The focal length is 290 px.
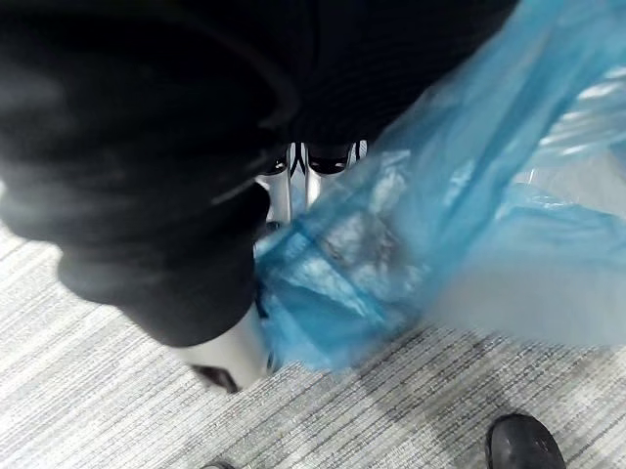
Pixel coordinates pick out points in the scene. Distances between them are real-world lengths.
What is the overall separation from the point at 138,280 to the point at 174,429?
20.80 inches

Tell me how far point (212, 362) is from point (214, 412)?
0.459m

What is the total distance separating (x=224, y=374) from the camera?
0.303 ft

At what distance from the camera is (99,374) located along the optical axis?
20.51 inches

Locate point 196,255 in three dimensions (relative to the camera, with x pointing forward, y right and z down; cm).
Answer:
(6.0, -2.2, 0.2)

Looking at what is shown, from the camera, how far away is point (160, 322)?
0.072 meters

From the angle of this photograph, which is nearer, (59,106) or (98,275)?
(59,106)

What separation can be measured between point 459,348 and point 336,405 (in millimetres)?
204

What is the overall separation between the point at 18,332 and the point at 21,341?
0.071 feet

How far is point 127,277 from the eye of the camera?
0.198 ft

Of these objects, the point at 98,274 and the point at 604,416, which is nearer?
the point at 98,274

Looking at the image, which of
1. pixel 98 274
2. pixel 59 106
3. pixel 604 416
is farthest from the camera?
pixel 604 416

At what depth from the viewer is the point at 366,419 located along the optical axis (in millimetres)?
437

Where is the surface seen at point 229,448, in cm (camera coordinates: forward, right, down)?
(44.9, -11.3, 30.7)

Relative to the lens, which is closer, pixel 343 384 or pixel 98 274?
pixel 98 274

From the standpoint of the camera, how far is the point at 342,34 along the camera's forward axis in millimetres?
45

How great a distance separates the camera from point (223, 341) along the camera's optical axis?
83 millimetres

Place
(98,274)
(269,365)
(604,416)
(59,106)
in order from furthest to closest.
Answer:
1. (604,416)
2. (269,365)
3. (98,274)
4. (59,106)

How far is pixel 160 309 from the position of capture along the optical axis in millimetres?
68

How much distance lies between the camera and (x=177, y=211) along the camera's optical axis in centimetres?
5.0

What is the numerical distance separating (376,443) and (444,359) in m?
0.158

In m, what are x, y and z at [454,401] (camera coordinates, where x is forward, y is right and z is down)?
(0.429, 0.219, 0.224)

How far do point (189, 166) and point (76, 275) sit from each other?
0.036 m
